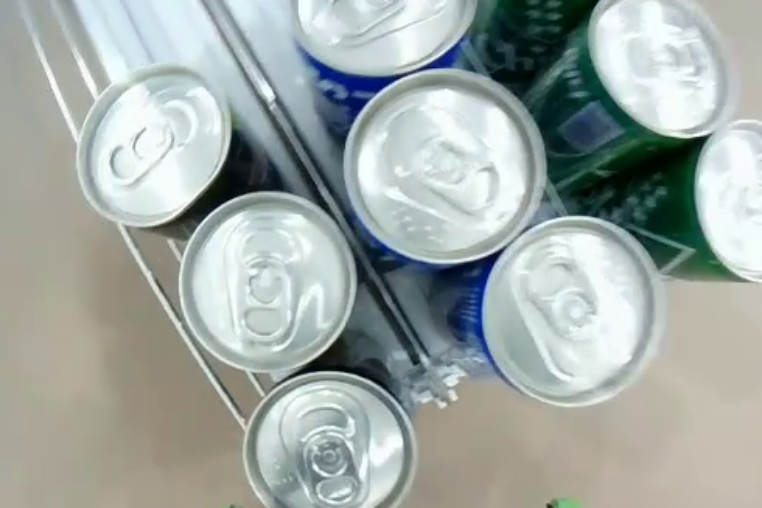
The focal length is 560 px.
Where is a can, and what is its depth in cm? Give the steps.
Position in the image: (442, 167)
Edge pixels: (375, 99), (513, 238)
Size in pixels = √((513 − 375)² + (238 − 99)²) = 196 px
Real size ≈ 5.2 cm
Depth = focal length × real size / size in pixels = 560 × 5.2 / 196 = 14.9 cm
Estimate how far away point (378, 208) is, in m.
0.142
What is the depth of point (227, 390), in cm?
28.7
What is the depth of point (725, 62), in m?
0.143
